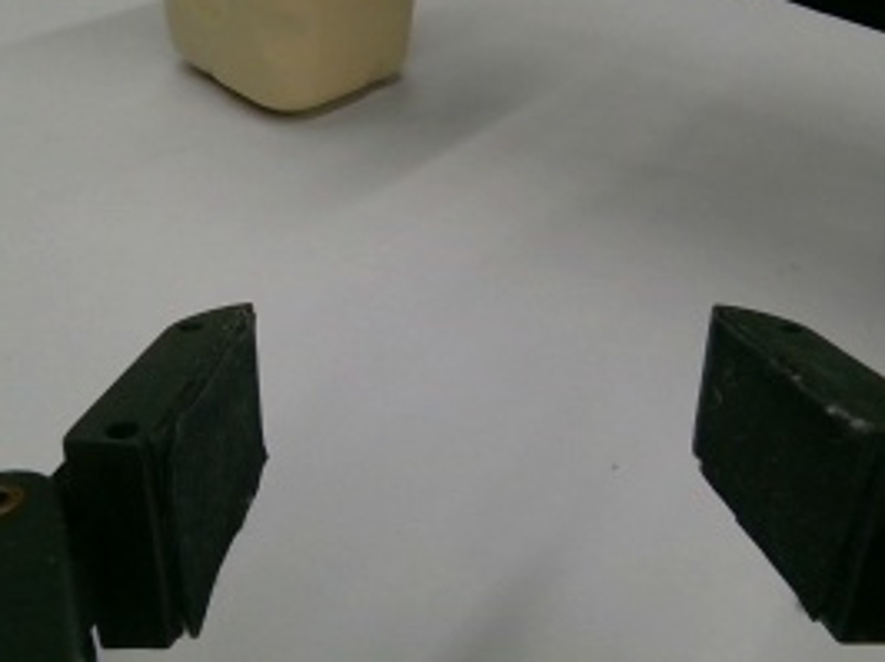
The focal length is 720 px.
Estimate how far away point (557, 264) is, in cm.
24.6
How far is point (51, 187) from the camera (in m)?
0.241
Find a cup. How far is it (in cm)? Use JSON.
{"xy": [287, 21], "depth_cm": 25.5}
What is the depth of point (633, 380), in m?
0.212
